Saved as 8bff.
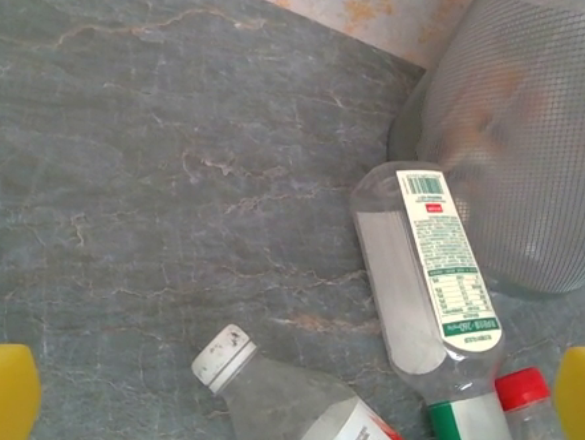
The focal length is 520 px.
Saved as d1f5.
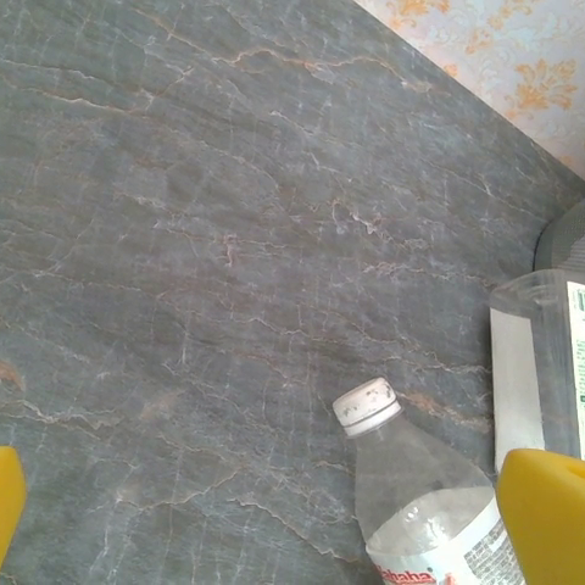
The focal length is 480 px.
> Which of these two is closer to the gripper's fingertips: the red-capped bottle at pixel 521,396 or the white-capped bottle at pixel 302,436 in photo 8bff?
white-capped bottle
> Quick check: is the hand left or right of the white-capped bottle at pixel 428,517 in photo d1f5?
left
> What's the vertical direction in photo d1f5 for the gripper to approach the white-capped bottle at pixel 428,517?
down
